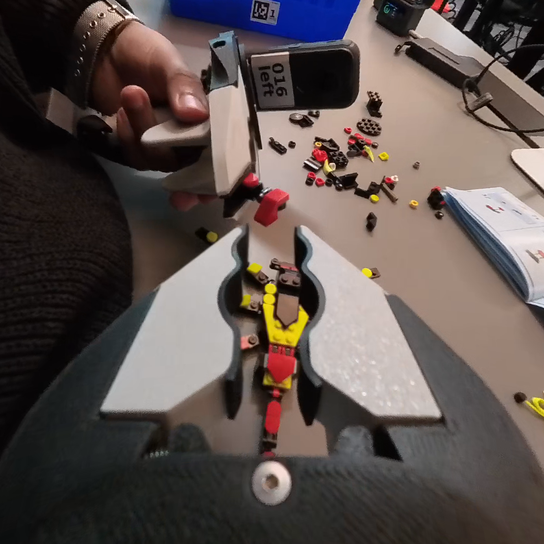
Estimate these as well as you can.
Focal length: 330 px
**Question:** i need the depth for the open instruction booklet at (x=541, y=268)
Report lengths in centimeters.
**Answer:** ~29.2 centimetres.

**Question:** i need the depth for point (x=275, y=367)
Report lengths in centimeters.
**Answer:** ~19.1 centimetres.

**Question:** i need the depth for point (x=96, y=222)
Report lengths in centimeters.
**Answer:** ~19.4 centimetres.

